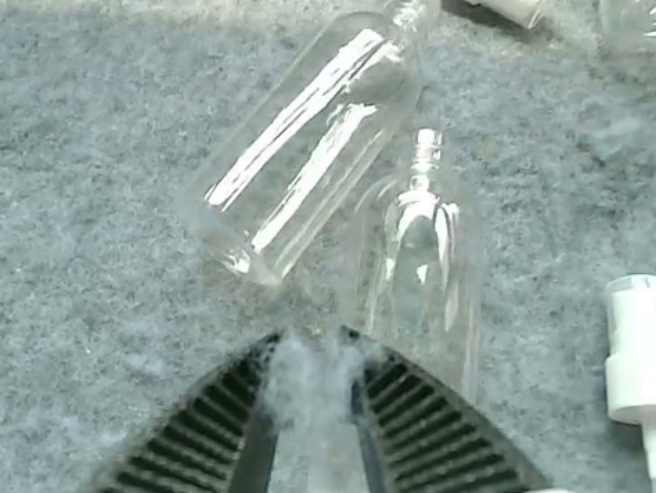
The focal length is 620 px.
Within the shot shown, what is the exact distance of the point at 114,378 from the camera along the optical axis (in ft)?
0.65

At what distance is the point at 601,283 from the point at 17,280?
0.20 m

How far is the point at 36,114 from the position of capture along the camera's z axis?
0.787 feet

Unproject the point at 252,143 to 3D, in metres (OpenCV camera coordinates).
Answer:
(-0.023, -0.031, 0.186)

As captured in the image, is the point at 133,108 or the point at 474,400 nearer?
the point at 474,400

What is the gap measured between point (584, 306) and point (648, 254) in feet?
0.10

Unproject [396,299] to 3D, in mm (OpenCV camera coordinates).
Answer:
(23, 18, 206)

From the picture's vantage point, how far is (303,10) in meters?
0.26

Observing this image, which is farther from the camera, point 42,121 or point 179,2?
point 179,2

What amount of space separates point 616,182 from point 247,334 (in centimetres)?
14.0

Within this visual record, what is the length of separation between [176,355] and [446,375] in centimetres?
8.6

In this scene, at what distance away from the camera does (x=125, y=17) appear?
259mm

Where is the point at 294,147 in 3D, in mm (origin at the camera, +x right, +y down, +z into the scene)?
(-10, -30, 190)

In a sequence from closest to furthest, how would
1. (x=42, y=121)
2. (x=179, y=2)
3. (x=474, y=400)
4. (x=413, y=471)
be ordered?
1. (x=413, y=471)
2. (x=474, y=400)
3. (x=42, y=121)
4. (x=179, y=2)

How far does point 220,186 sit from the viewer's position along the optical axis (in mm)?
180

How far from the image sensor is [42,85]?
246 mm

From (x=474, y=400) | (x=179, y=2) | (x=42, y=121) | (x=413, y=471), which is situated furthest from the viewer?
(x=179, y=2)

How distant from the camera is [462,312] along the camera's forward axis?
0.20 metres

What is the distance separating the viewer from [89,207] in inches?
8.78

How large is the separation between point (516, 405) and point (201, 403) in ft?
0.39

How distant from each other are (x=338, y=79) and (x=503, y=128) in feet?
0.24

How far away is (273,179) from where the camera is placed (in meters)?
0.19
